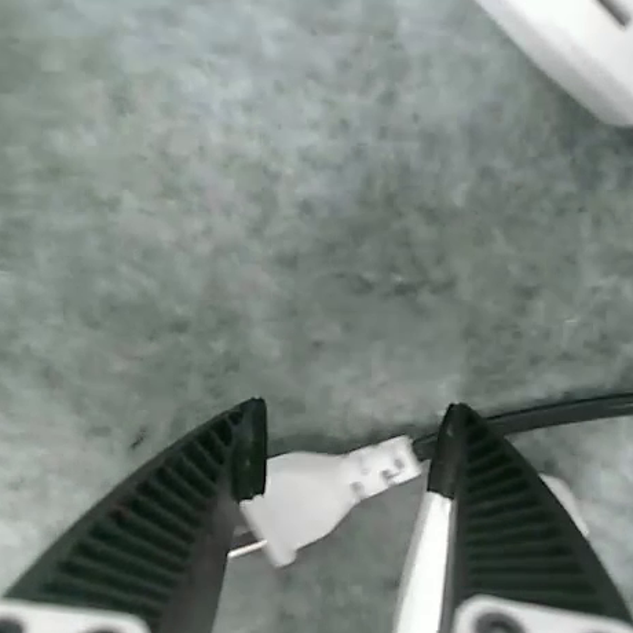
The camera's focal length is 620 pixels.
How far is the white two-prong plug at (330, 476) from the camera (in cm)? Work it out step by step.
Real size ≈ 3.7 cm
Endpoints: (252, 529), (385, 440)
Size in the image = √((385 - 252)² + (529 - 440)²) = 160 px
Distance from the camera = focal length × real size / size in the image = 620 × 3.7 / 160 = 14.3 cm
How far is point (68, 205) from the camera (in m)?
0.137
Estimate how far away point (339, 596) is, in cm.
15.4
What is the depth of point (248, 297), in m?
0.136
